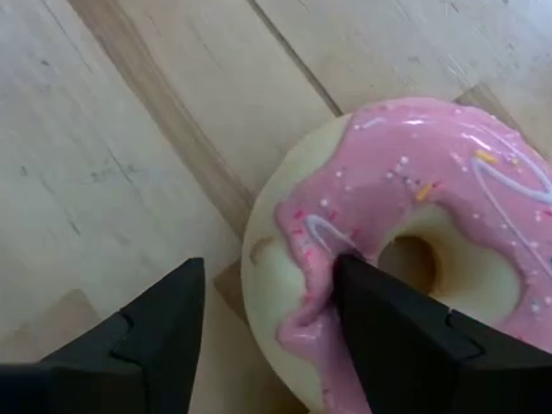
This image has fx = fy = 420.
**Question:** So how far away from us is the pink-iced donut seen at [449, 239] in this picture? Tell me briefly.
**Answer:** About 103 millimeters from the camera.

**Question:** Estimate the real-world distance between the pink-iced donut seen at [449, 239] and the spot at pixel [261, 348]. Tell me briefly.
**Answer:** About 53 millimeters apart.

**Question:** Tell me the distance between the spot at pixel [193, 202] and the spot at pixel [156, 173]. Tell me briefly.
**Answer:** Roughly 13 millimeters in a straight line.

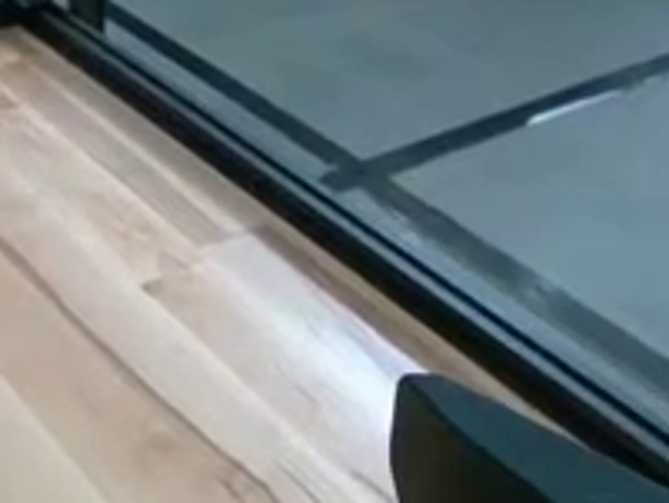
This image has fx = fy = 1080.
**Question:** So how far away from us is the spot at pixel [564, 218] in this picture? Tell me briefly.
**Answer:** About 2283 millimeters from the camera.

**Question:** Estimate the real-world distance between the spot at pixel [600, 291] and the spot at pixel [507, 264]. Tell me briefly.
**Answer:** About 166 millimeters apart.

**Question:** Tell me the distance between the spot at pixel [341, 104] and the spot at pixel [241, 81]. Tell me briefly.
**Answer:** Roughly 243 millimeters in a straight line.

